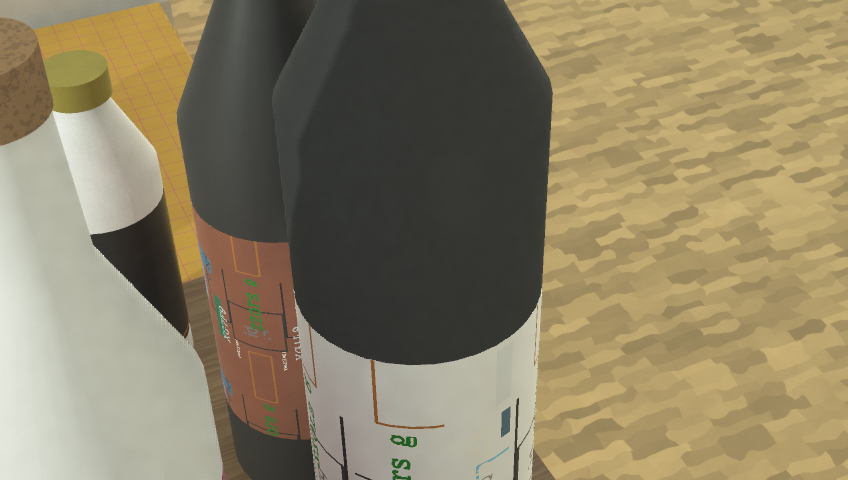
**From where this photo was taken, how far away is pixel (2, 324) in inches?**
That's 12.0 inches.

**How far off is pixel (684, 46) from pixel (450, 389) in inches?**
approx 67.3 inches

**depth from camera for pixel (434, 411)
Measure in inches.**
Close to 16.3 inches.

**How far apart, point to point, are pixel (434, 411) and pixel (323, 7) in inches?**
About 5.6 inches.

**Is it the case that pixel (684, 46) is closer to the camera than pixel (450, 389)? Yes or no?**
No.

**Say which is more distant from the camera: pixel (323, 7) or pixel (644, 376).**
I think pixel (644, 376).

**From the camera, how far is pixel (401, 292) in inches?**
It's roughly 14.9 inches from the lens.

